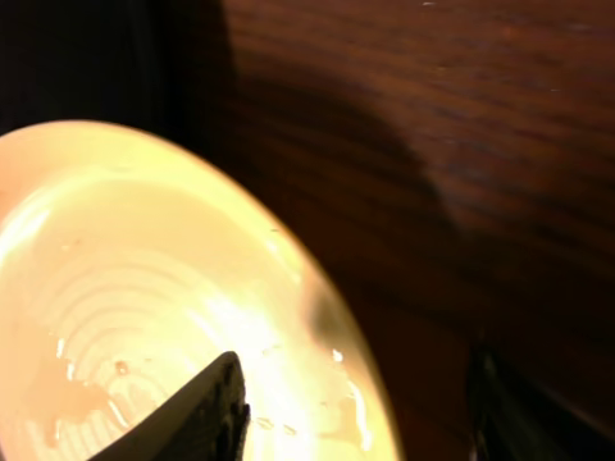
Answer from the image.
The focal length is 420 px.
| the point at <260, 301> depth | 11.3 cm. |
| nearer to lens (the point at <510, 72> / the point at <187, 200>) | The point at <510, 72>. |
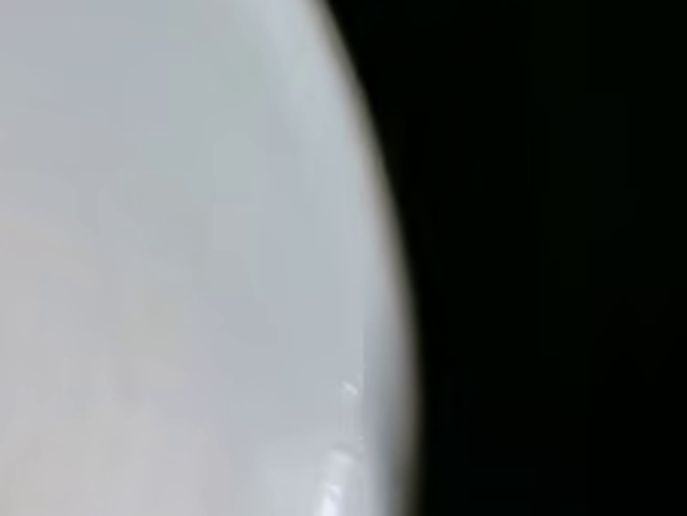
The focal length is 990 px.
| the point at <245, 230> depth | 12.4 cm. |
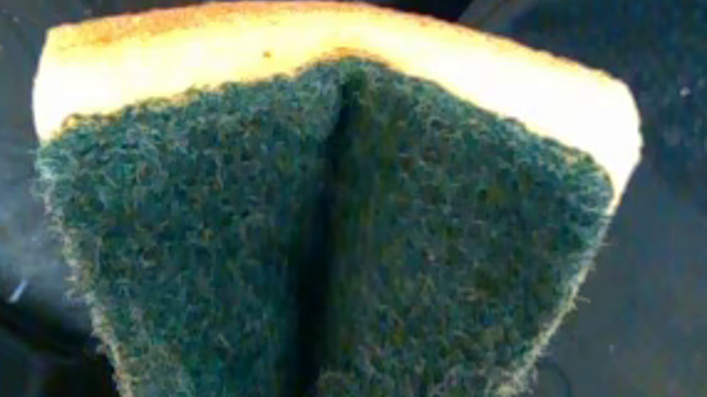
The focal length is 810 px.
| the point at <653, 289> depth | 27.5 cm. |
